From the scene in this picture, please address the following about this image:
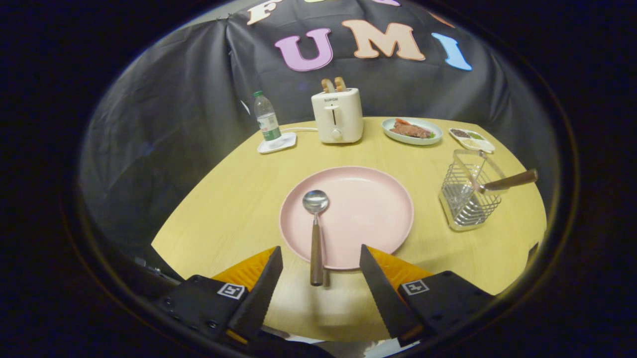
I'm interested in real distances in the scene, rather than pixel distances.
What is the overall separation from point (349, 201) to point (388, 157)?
0.19 metres

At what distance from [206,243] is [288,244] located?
19.2cm

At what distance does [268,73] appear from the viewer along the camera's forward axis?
64.4cm

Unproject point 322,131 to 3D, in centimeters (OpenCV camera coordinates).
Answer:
(0.0, -18.4, 45.5)

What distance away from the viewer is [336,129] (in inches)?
16.98

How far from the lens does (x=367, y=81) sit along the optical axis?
0.59m

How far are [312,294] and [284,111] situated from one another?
0.92 meters

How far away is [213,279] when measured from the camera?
67mm

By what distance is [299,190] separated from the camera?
31.1 cm

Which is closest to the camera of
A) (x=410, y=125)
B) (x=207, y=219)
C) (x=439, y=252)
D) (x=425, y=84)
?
(x=439, y=252)

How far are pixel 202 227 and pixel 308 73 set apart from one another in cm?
84.7

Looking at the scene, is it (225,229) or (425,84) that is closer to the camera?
(225,229)

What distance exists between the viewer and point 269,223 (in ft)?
0.94

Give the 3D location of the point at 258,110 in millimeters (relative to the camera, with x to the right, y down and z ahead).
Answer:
(-211, -283, 450)

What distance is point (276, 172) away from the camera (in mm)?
425

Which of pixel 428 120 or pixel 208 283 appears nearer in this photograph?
pixel 208 283

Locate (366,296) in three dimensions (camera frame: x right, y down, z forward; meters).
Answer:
(0.054, 0.158, 0.152)

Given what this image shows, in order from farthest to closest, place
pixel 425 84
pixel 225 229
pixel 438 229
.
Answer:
pixel 425 84 > pixel 225 229 > pixel 438 229

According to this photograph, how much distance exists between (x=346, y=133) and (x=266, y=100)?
29.4cm

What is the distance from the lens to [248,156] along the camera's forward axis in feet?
1.81

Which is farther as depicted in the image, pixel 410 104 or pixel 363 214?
pixel 410 104

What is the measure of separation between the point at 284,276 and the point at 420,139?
471mm

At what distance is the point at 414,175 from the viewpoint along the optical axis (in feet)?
1.03
